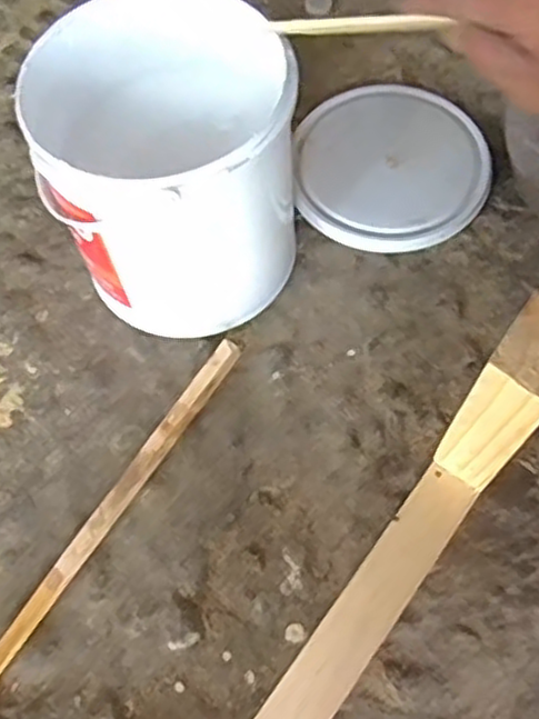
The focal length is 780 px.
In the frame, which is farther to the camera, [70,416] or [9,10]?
[9,10]

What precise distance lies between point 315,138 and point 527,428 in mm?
382

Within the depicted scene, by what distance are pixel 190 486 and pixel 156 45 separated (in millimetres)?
317

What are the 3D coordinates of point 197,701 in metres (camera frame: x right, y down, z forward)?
(-0.048, 0.226, 0.518)

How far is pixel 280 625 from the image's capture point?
1.757ft

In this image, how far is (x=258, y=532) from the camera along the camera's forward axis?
0.560 m

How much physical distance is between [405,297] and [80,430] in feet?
0.908

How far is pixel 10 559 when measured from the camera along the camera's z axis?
558 millimetres

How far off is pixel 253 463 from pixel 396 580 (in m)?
0.137

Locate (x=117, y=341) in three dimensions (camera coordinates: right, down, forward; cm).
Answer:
(-12.2, -1.4, 62.2)

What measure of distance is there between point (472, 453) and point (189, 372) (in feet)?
0.789

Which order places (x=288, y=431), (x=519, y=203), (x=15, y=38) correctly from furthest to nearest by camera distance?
(x=15, y=38) → (x=519, y=203) → (x=288, y=431)

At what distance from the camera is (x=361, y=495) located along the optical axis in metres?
0.566

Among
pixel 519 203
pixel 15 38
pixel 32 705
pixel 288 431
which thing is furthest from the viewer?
pixel 15 38

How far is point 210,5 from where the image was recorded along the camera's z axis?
0.517 m

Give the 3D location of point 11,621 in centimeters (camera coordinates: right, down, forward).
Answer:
(-17.8, 18.1, 54.2)

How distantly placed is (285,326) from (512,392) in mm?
274

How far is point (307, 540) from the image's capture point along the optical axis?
556mm

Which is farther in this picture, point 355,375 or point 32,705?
point 355,375

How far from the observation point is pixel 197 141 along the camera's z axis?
0.588 m

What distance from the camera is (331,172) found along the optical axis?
666 mm

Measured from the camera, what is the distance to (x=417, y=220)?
2.121ft

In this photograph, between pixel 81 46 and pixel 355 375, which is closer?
pixel 81 46
